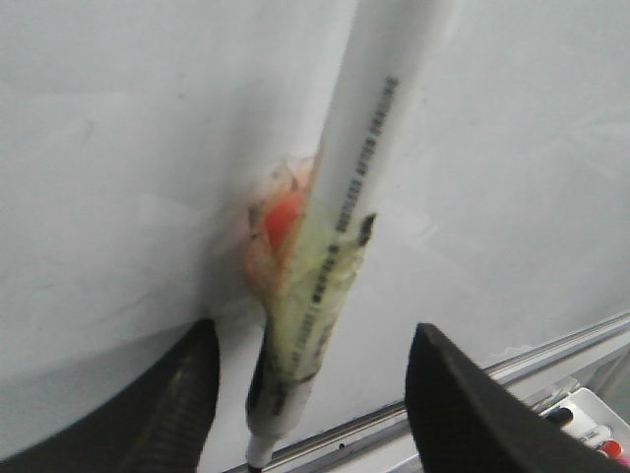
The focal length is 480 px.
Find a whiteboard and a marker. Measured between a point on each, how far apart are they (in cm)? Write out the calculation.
Whiteboard: pixel (148, 110), depth ≈ 7.7 cm
Marker: pixel (305, 253), depth ≈ 9.8 cm
Gap across the image ≈ 3.4 cm
Depth gap = 9.8 − 7.7 = 2.1 cm
Straight-line distance = √(gap across the image² + depth gap²) = √(3.4² + 2.1²) = 4.0 cm
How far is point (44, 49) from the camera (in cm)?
6.5
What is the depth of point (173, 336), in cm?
10.7
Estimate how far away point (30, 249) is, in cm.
7.8
